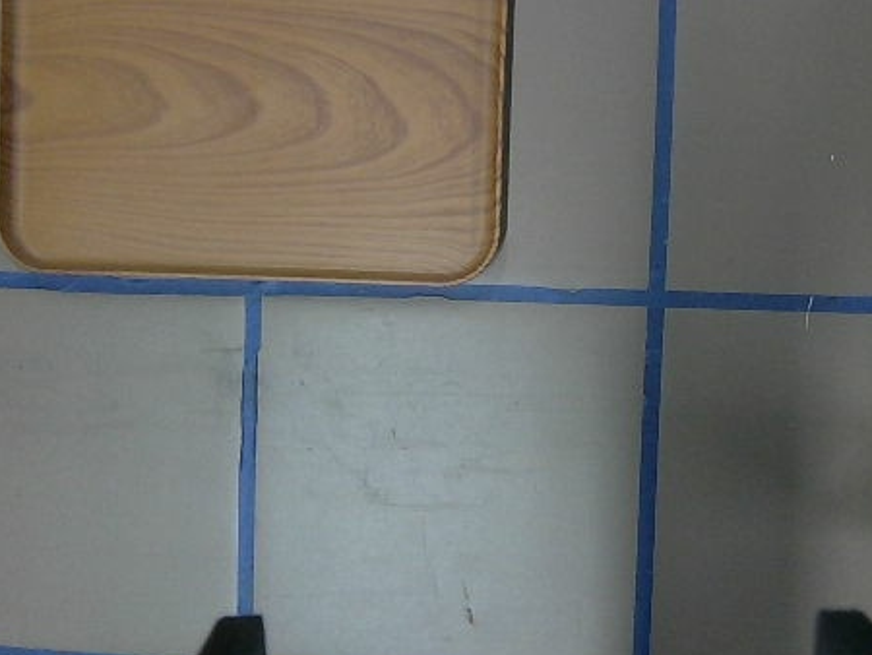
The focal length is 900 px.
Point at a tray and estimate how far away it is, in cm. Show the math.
Pixel: (250, 90)
Opposite edges: (1, 88), (505, 95)
Size in pixels = sqrt((505 - 1)^2 + (95 - 88)^2) = 504 px
Actual size: about 30.9 cm
Depth = focal length * actual size / size in pixels = 900 * 30.9 / 504 = 55.2 cm
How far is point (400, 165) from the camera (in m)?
0.532
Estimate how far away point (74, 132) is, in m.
0.548
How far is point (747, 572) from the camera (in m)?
0.525
